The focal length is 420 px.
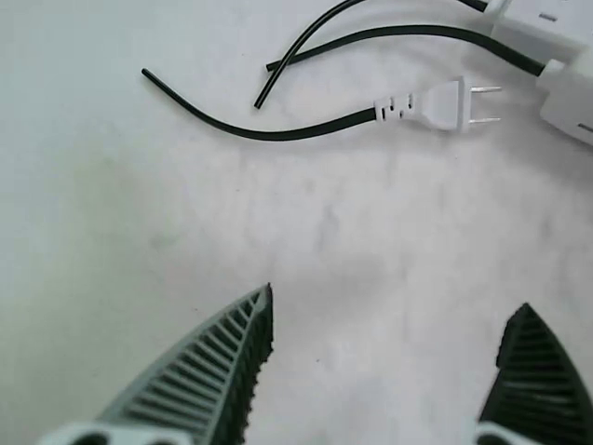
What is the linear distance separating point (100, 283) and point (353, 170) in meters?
0.12

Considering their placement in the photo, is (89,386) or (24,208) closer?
(89,386)

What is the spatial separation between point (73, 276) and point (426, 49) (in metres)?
0.18

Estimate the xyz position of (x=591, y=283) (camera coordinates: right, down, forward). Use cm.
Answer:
(10.7, 2.2, 15.6)

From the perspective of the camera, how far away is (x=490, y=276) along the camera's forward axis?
0.16 meters

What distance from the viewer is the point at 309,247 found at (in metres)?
0.17

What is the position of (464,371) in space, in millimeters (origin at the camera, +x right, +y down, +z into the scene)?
(60, 54, 154)

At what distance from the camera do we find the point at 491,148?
0.17m

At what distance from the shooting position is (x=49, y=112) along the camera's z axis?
200mm

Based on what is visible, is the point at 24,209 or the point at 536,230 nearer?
the point at 536,230

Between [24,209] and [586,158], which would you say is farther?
[24,209]

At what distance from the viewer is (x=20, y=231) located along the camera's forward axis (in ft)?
0.61

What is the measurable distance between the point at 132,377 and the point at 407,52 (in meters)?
0.18

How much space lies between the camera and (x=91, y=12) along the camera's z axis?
21.0 centimetres

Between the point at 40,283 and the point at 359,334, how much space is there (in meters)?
0.14

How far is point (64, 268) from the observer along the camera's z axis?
0.593ft

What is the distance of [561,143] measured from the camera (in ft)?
0.55

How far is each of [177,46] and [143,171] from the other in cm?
6.4

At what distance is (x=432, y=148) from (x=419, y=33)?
0.167 feet

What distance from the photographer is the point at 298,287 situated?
167 mm

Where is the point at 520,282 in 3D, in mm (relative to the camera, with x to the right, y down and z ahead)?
(83, 22, 159)
